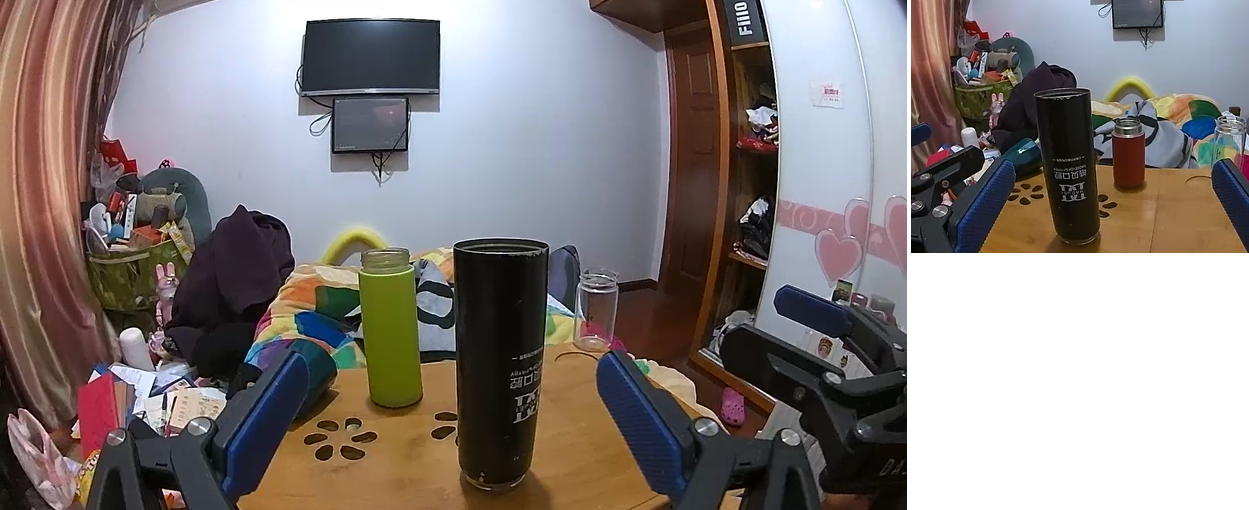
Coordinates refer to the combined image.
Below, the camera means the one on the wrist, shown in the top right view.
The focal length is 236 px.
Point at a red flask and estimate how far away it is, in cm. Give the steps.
Position in the image: (1128, 153)
Opposite edges: (1112, 154), (1145, 152)
Size in the image = √((1145 - 1112)² + (154 - 152)²) = 33 px
True size ≈ 5.8 cm
Depth = focal length × true size / size in the image = 236 × 5.8 / 33 = 41.5 cm
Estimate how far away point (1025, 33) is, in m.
2.025
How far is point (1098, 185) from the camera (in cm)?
43.4
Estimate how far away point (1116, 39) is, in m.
1.885
